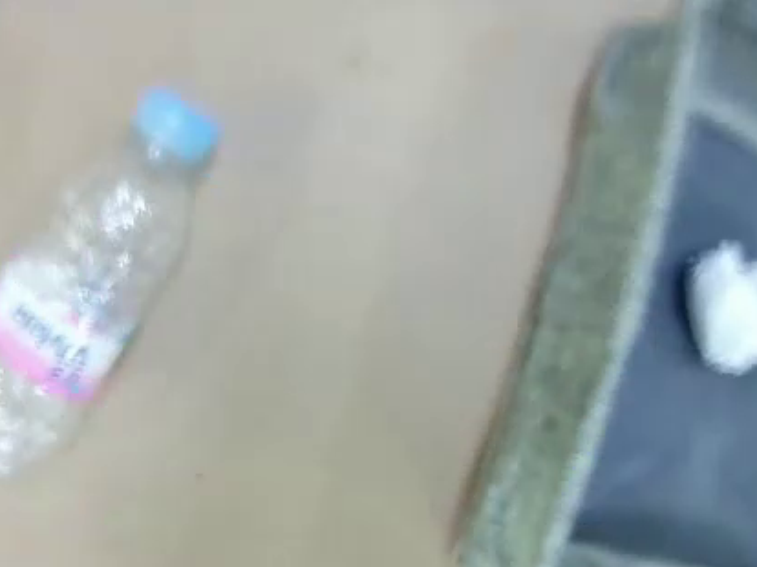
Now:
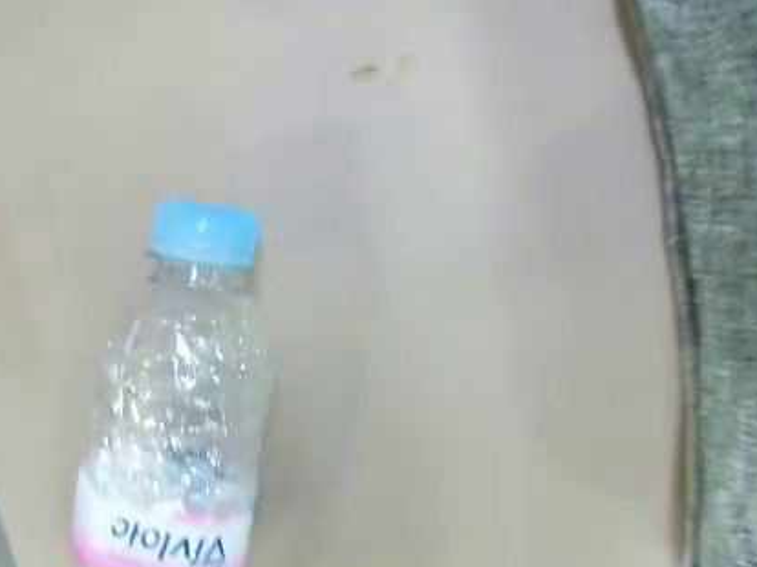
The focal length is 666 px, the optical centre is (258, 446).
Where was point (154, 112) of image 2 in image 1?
[183, 32]
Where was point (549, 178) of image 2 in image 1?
[456, 196]
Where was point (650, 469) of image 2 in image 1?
[452, 457]
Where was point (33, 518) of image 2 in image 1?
out of view
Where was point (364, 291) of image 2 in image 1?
[276, 222]
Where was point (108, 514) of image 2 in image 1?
[15, 302]
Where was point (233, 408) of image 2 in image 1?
[139, 259]
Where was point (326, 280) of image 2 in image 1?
[251, 203]
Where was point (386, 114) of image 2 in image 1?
[351, 101]
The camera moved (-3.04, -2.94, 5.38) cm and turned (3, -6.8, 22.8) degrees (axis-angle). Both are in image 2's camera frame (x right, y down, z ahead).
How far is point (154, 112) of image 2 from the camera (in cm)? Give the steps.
Match in image 1: (183, 32)
Lens distortion: too large to triangulate
Depth by eye ≈ 20.3 cm
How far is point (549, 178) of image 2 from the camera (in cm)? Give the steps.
Match in image 1: (456, 196)
Lens distortion: too large to triangulate
Depth by eye ≈ 19.5 cm
